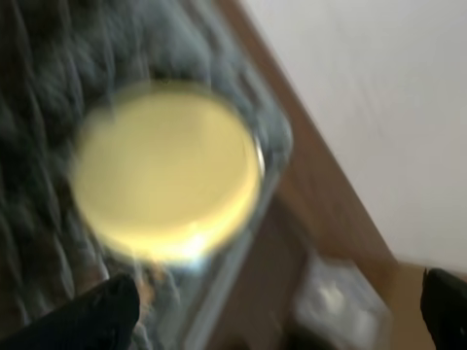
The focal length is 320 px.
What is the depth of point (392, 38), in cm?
48.3
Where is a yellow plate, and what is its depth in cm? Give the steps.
Position in the image: (166, 179)
Opposite edges: (77, 156), (259, 188)
Apparent span = √((259 − 77)² + (188 − 156)²) = 185 px
Physical span ≈ 17.3 cm
Depth = focal length × physical span ÷ apparent span = 320 × 17.3 ÷ 185 = 29.9 cm
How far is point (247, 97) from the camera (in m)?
0.45
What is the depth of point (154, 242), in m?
0.27
